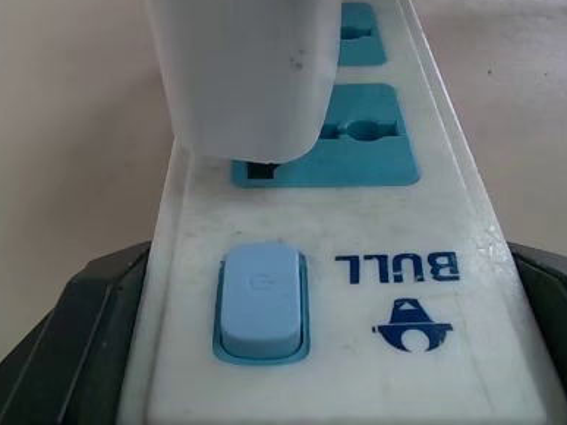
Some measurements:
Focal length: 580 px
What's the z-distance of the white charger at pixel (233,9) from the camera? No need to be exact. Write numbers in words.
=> seventy-two millimetres
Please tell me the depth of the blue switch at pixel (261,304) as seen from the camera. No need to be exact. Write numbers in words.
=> seventy-nine millimetres
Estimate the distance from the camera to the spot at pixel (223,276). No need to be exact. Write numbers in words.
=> eighty-six millimetres
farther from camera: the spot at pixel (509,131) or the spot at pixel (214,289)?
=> the spot at pixel (509,131)
